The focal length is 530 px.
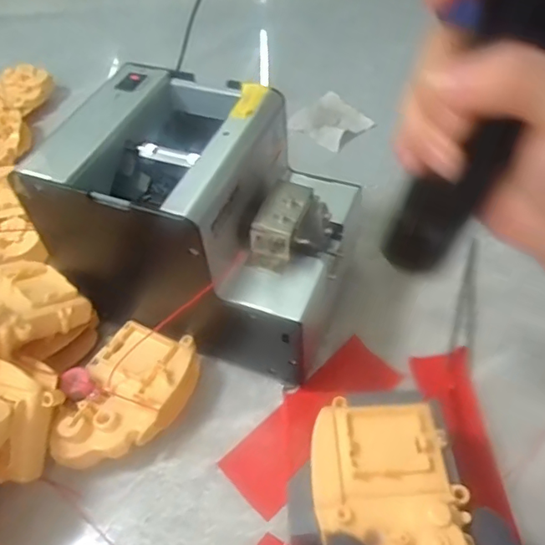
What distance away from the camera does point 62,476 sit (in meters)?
0.34

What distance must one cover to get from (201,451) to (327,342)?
114mm

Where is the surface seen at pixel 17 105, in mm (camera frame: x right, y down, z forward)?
(-274, -179, 566)

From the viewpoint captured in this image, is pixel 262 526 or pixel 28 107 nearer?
pixel 262 526

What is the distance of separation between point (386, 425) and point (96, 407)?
7.05 inches

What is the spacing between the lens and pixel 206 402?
0.36 metres

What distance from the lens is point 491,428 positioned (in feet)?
1.12

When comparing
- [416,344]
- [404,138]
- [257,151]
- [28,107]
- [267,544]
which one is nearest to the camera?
[404,138]

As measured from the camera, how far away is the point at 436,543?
0.798 feet

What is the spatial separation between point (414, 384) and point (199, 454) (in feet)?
0.49

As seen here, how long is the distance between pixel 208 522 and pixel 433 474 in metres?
0.14

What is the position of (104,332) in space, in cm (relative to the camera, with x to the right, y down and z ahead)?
(-12.5, 4.4, 39.5)

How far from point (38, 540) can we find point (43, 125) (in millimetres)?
438

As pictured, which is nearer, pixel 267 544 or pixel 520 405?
pixel 267 544

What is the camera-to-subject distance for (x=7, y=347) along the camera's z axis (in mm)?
319

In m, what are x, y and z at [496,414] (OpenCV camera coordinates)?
(0.145, 0.092, 0.346)

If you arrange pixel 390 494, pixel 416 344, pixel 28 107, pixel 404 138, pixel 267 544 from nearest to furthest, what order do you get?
pixel 404 138, pixel 390 494, pixel 267 544, pixel 416 344, pixel 28 107

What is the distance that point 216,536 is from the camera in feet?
1.02

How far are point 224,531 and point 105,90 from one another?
0.945 feet

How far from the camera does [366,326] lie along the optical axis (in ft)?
1.28

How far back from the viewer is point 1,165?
501 millimetres

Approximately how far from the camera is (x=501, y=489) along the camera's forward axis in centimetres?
31.9

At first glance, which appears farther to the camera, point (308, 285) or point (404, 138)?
point (308, 285)
